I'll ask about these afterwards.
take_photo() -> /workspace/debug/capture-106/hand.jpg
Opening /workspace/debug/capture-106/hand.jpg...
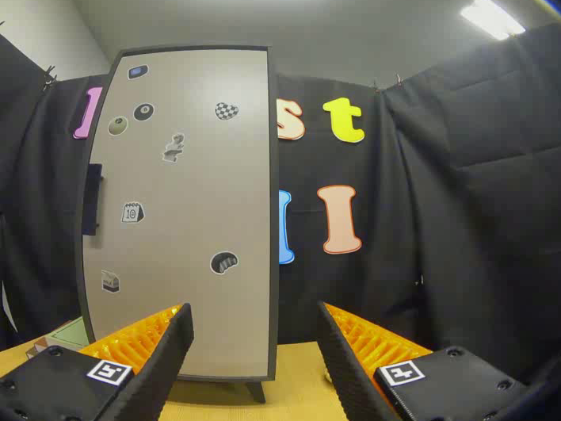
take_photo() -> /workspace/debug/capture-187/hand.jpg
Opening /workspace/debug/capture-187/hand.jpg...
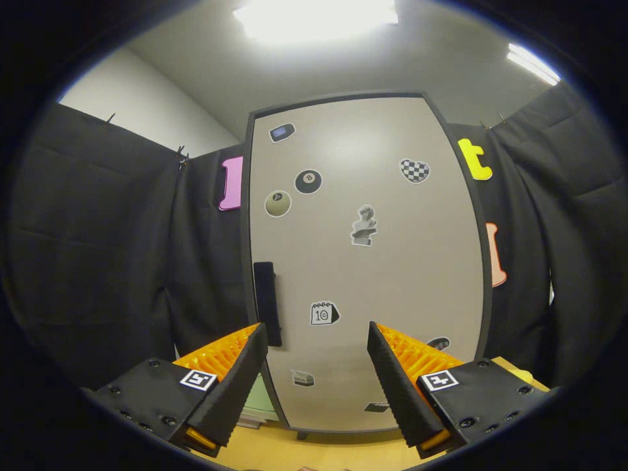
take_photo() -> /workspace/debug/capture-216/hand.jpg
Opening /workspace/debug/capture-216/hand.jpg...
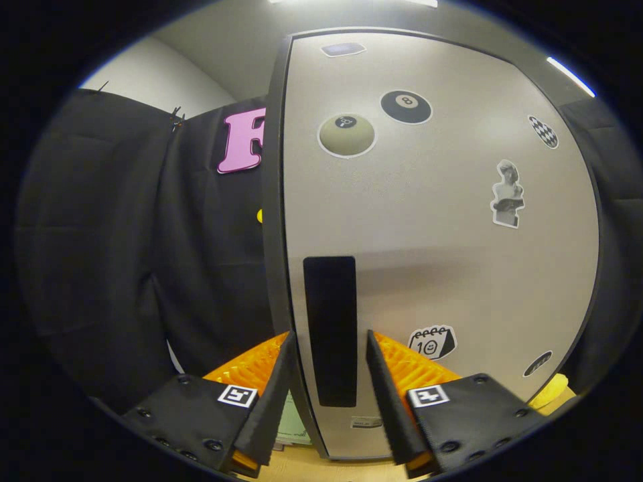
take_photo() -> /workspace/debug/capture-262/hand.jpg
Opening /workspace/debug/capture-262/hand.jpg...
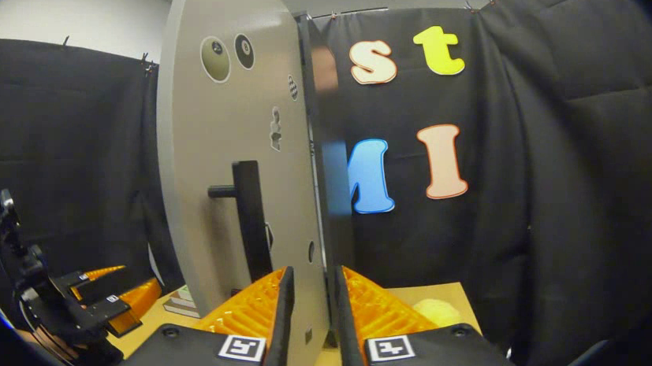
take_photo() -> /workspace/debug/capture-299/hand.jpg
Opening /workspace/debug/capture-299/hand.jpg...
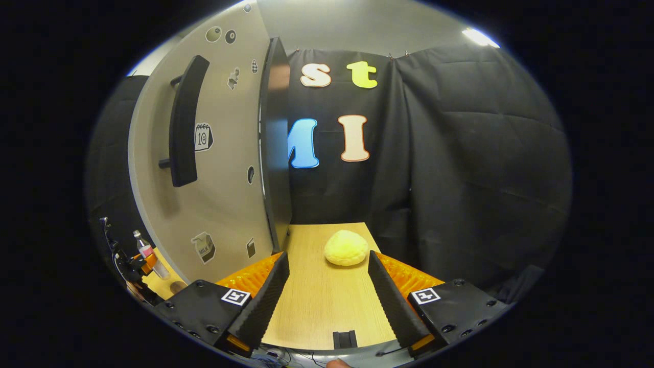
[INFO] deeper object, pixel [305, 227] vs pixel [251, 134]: pixel [305, 227]
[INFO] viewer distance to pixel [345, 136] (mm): 777
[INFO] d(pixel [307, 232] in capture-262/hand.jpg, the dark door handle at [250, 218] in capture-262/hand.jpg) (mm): 181
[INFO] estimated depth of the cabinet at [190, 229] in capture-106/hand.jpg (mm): 395
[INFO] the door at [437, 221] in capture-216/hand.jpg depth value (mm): 128
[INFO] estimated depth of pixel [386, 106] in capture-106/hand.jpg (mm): 1058
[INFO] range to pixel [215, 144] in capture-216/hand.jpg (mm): 642
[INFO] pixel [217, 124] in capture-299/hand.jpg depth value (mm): 176
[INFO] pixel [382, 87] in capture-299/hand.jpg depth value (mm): 727
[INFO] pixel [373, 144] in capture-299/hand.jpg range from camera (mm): 788
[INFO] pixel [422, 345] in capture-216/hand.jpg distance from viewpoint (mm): 127
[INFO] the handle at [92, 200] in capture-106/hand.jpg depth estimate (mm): 342
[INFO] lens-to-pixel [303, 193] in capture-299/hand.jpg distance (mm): 817
